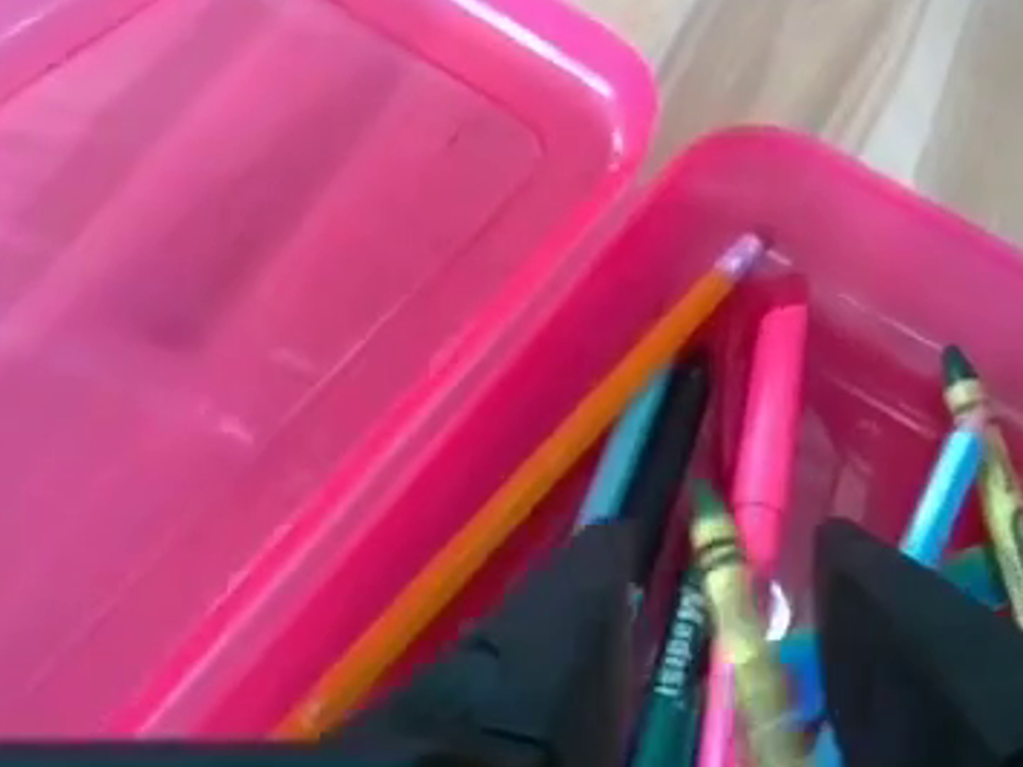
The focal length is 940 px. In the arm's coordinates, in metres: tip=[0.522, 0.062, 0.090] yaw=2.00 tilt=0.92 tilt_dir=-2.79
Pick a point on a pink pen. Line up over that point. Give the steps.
Pink pen: at (759, 459)
Spot straight below the gripper: (671, 709)
Error right in the picture ≈ 0.019 m
Error up in the picture ≈ 0.051 m
Picture right, in the arm's axes = (cos(yaw), sin(yaw)) = (cos(2.00), sin(2.00)) = (-0.416, 0.909)
Picture up, in the arm's axes = (-sin(yaw), cos(yaw)) = (-0.909, -0.416)
Move = error right * picture right + error up * picture up = 0.019 * (-0.416, 0.909) + 0.051 * (-0.909, -0.416) = (-0.054, -0.004) m
Goal = tip + move = (0.522, 0.062) + (-0.054, -0.004) = (0.468, 0.058) m
Length of the move = sqrt((-0.054)^2 + (-0.004)^2) = 0.054 m
Already lined up (within 0.02 m)? 0.054 >= 0.02, so no
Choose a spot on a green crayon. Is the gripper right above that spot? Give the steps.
Green crayon: at (721, 604)
Spot straight below the gripper: (671, 709)
Error right in the picture ≈ 0.010 m
Error up in the picture ≈ 0.020 m
Picture right, in the arm's axes = (cos(yaw), sin(yaw)) = (cos(2.00), sin(2.00)) = (-0.416, 0.909)
Picture up, in the arm's axes = (-sin(yaw), cos(yaw)) = (-0.909, -0.416)
Move = error right * picture right + error up * picture up = 0.010 * (-0.416, 0.909) + 0.020 * (-0.909, -0.416) = (-0.022, 0.001) m
Goal = tip + move = (0.522, 0.062) + (-0.022, 0.001) = (0.500, 0.063) m
Length of the move = sqrt((-0.022)^2 + 0.001^2) = 0.022 m
Lined up (within 0.02 m)? 0.022 >= 0.02, so no
